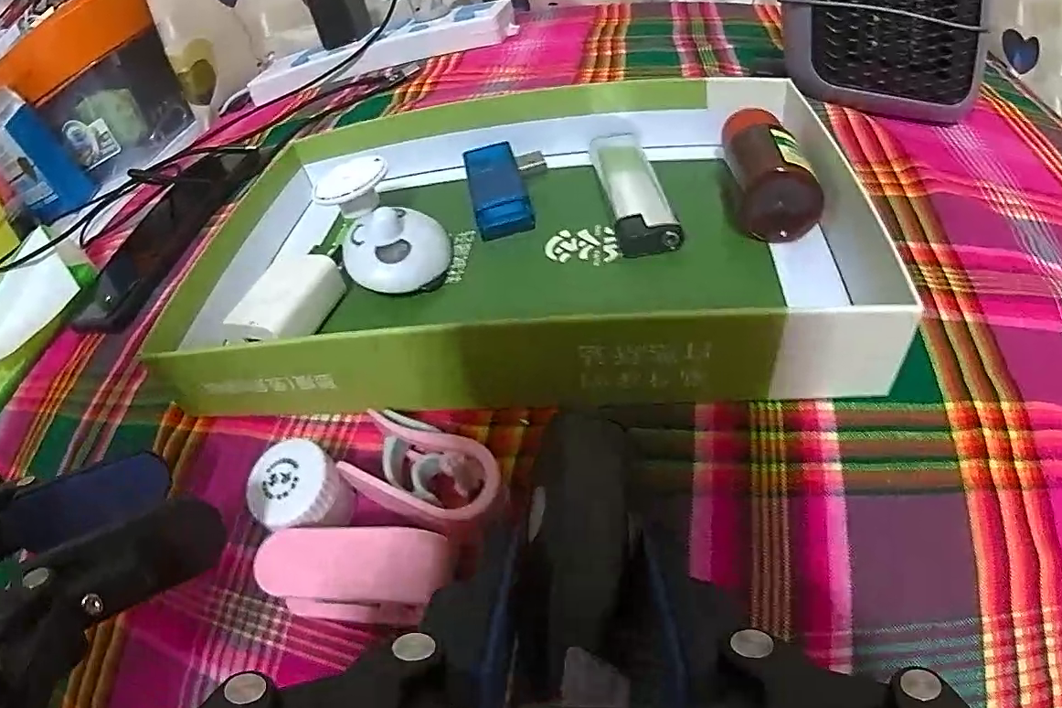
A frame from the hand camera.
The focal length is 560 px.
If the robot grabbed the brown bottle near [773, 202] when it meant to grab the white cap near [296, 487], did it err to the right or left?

Right

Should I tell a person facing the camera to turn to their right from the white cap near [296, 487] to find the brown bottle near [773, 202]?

No

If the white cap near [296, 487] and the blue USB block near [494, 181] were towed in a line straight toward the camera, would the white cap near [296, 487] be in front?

Yes

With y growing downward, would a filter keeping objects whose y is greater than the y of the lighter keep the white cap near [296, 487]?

Yes

